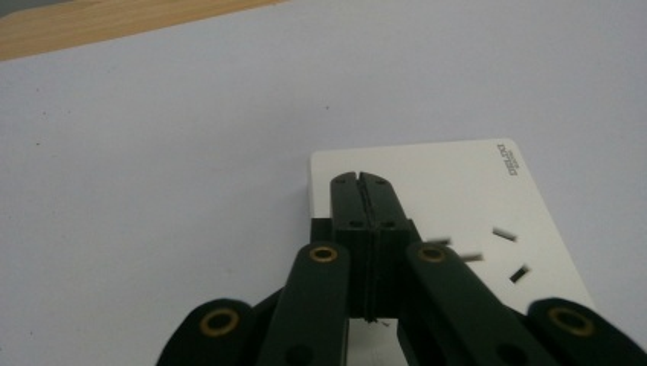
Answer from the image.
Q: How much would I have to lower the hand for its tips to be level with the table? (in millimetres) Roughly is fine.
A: Around 30 millimetres
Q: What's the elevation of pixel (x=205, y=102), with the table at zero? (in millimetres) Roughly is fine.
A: Around 0 millimetres
